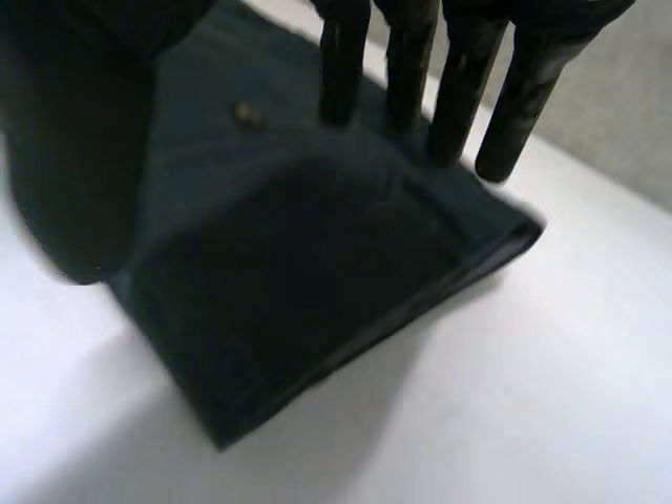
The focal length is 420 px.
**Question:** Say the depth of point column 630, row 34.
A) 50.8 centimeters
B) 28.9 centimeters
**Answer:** A

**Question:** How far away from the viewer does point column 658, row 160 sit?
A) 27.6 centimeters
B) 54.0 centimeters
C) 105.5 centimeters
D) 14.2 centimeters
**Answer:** B

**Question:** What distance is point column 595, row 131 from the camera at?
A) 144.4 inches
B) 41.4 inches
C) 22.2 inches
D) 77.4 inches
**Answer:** C

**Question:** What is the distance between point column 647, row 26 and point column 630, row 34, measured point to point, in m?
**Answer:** 0.016 meters.

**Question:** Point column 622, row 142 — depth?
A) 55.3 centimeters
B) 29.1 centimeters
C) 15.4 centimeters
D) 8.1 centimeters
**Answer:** A

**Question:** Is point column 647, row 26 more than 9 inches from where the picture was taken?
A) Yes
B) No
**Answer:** A

